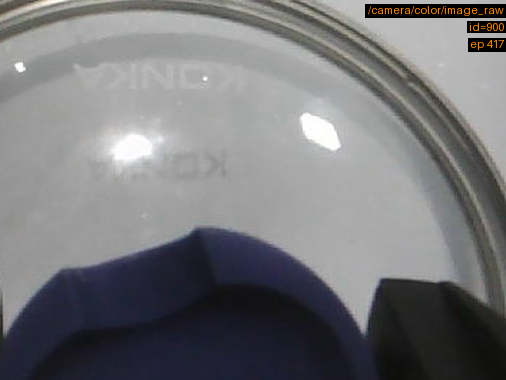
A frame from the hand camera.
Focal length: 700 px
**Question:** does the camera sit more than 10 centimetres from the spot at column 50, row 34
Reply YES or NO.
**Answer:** YES

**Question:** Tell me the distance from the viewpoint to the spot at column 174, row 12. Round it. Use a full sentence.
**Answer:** The camera sees the spot at column 174, row 12 at a depth of 17 centimetres.

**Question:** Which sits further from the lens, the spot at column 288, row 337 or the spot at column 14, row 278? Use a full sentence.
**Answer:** Between the spot at column 14, row 278 and the spot at column 288, row 337, the more distant from the lens is the spot at column 14, row 278.

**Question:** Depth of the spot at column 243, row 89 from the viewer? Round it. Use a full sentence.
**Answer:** The range from the camera to the spot at column 243, row 89 is 17 centimetres.

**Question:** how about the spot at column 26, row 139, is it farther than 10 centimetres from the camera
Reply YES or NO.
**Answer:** YES

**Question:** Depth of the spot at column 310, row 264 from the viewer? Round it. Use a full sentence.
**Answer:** The spot at column 310, row 264 has a depth from the camera of 18 centimetres.

